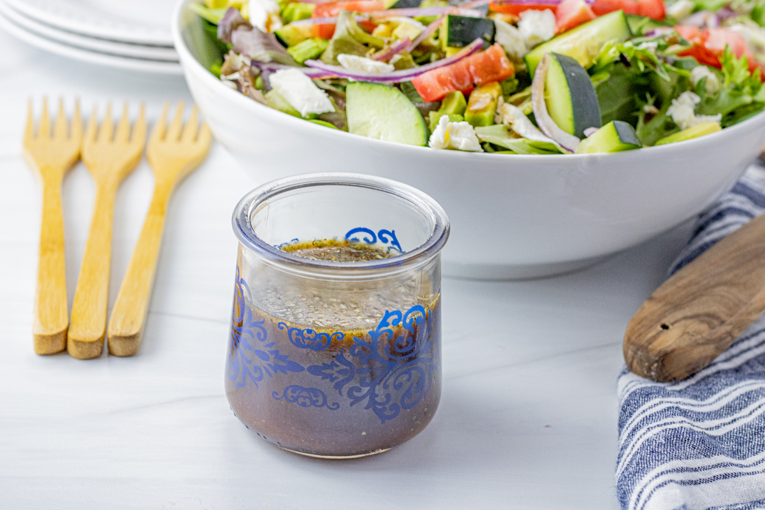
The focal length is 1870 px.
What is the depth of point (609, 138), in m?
0.614
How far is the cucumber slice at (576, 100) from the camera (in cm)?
63.6
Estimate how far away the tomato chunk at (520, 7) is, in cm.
69.7
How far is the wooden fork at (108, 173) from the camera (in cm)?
68.3
